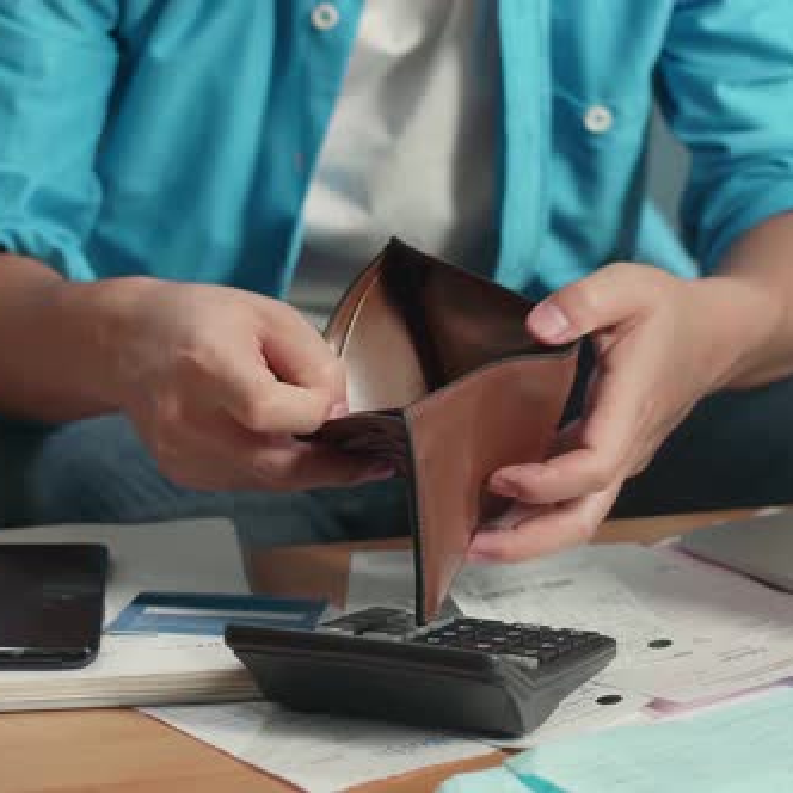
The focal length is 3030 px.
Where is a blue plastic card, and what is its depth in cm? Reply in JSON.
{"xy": [213, 612], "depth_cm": 120.3}
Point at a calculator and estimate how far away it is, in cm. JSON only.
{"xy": [421, 669], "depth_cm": 107.5}
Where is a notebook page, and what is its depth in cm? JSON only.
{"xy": [118, 653], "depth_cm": 115.6}
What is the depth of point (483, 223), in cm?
151.7
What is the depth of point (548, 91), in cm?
149.7
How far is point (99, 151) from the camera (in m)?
1.531
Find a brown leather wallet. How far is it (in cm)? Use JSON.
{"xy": [443, 397], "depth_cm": 109.7}
